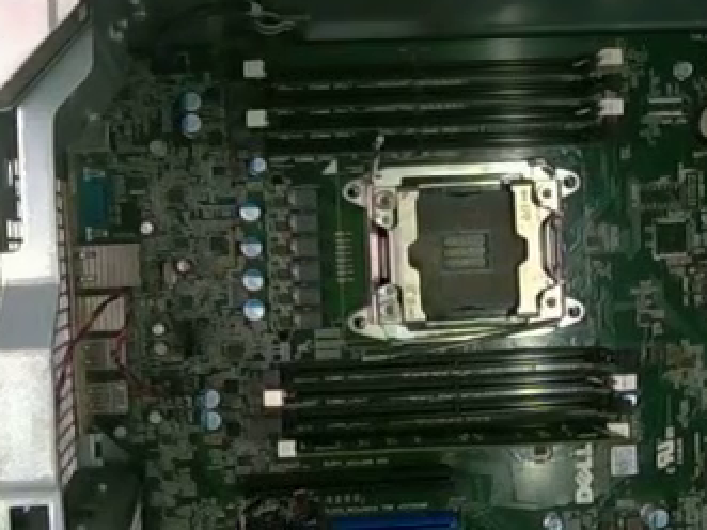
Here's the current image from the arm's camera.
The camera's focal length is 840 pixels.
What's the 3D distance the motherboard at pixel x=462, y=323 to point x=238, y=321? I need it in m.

0.096

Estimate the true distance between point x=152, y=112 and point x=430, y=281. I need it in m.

0.138

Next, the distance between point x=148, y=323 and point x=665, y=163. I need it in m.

0.234

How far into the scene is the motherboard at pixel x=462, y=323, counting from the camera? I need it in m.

0.368

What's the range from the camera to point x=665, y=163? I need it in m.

0.385

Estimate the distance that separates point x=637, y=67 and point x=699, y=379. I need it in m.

0.139

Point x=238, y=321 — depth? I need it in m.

0.355

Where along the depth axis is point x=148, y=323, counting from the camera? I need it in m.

0.347

